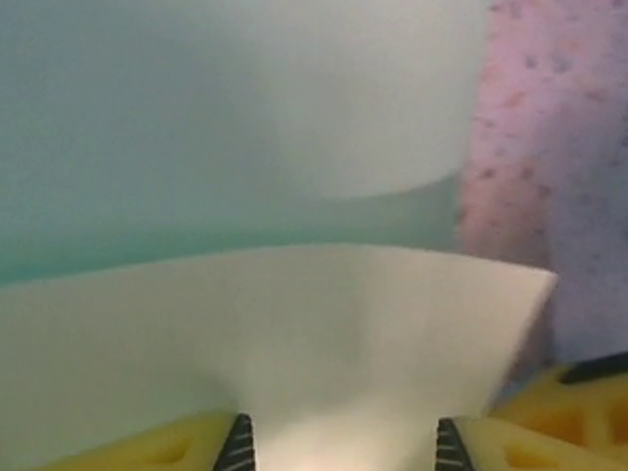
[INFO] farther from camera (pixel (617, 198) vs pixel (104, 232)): pixel (617, 198)
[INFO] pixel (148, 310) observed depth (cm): 8.8
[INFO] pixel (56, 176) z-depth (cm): 7.9
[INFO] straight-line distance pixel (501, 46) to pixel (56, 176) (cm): 6.9
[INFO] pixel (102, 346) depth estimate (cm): 8.5
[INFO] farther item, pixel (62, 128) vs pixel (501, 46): pixel (501, 46)
